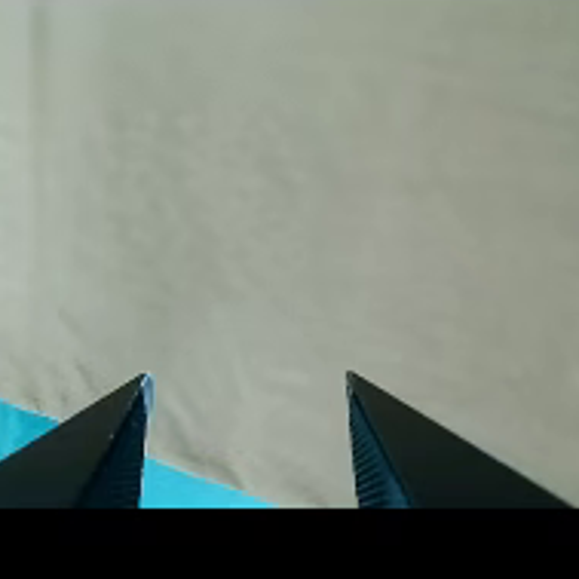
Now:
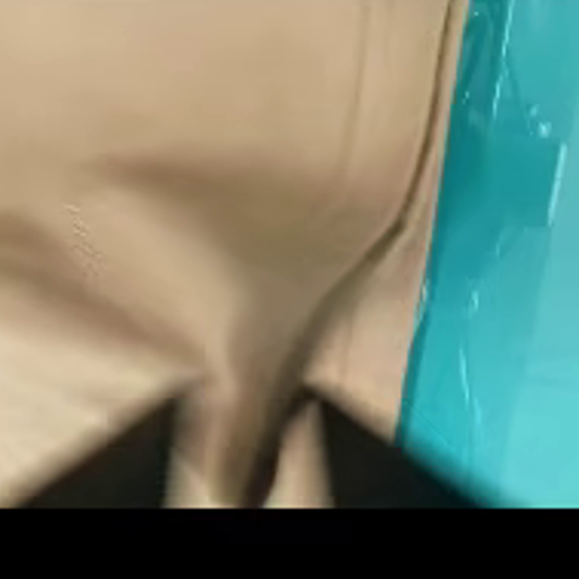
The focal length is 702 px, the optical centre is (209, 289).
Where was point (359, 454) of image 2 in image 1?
on the gripper
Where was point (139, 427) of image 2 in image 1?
on the gripper
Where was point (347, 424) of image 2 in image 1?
on the gripper
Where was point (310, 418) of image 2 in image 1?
on the gripper
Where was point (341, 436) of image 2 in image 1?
on the gripper
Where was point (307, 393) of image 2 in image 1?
on the gripper
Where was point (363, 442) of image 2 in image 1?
on the gripper
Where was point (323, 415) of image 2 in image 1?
on the gripper
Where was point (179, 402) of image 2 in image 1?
on the gripper
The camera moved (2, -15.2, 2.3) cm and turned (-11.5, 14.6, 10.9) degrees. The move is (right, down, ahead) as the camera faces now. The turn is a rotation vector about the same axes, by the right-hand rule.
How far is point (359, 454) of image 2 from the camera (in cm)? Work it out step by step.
Match in image 1: it moves with the camera, so can't triangulate
Depth ≈ 11.9 cm
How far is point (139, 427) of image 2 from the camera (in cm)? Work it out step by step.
Match in image 1: it moves with the camera, so can't triangulate
Depth ≈ 13.5 cm
